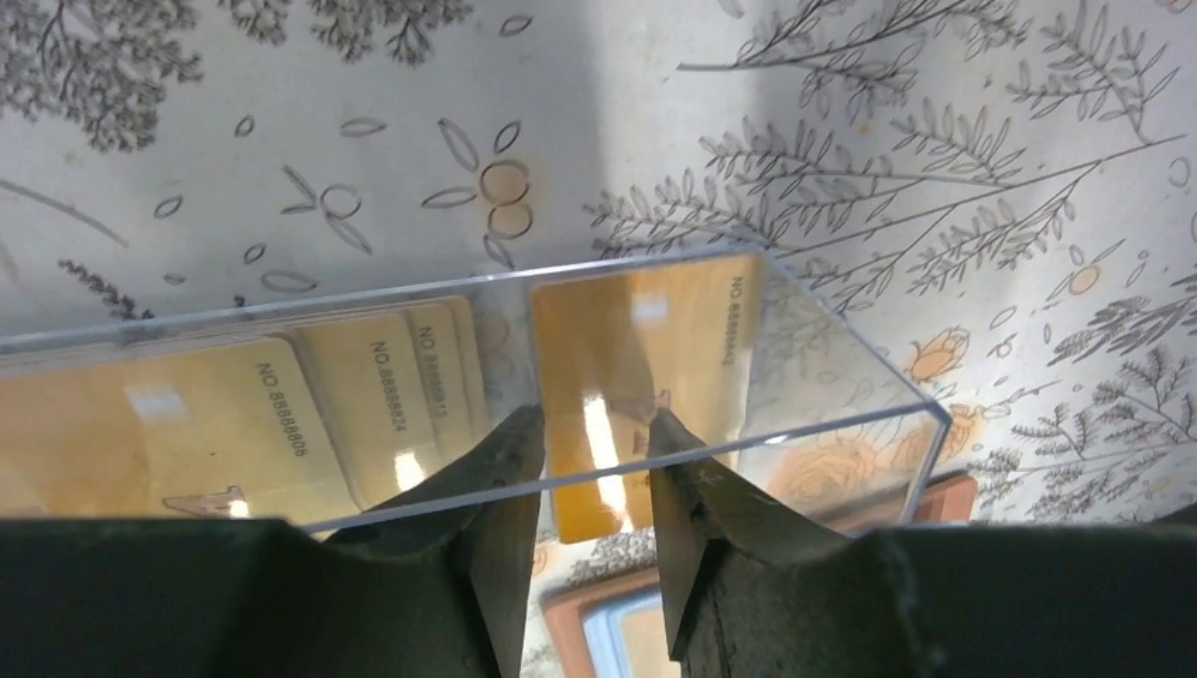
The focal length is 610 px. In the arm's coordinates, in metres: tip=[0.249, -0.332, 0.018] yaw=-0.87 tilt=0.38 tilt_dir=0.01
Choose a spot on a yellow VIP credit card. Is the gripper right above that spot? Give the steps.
Yellow VIP credit card: pixel (645, 332)
Going straight down, the gripper lands at: (590, 415)
Offset right in the image ~ 0.015 m
Offset up in the image ~ 0.020 m
Image right, in the arm's axes = (cos(yaw), sin(yaw)) = (cos(-0.87), sin(-0.87)) = (0.645, -0.764)
Image up, in the arm's axes = (-sin(yaw), cos(yaw)) = (0.764, 0.645)
Move = offset right * image right + offset up * image up = 0.015 * (0.645, -0.764) + 0.020 * (0.764, 0.645) = (0.025, 0.001) m
New position = tip + move = (0.249, -0.332) + (0.025, 0.001) = (0.274, -0.331) m
Distance to move = sqrt(0.025**2 + 0.001**2) = 0.025 m
Lined up (within 0.02 m)? 0.025 >= 0.02, so no
